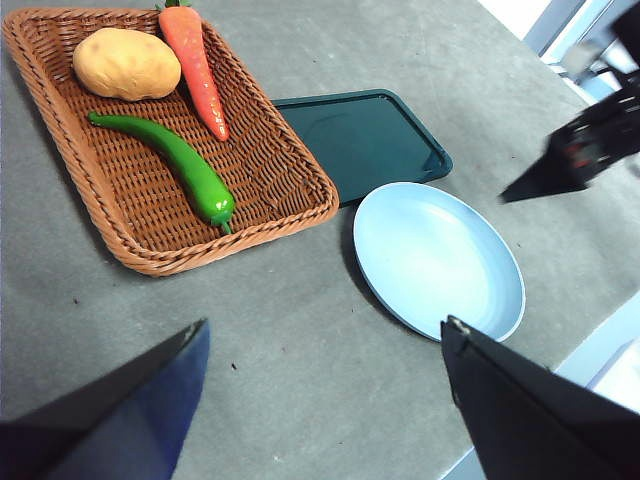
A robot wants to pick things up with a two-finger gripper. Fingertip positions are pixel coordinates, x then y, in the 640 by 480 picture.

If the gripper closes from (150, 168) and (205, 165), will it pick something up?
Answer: Yes

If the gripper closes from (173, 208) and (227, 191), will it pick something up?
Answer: Yes

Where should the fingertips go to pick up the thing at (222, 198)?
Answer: [[128, 159], [191, 138]]

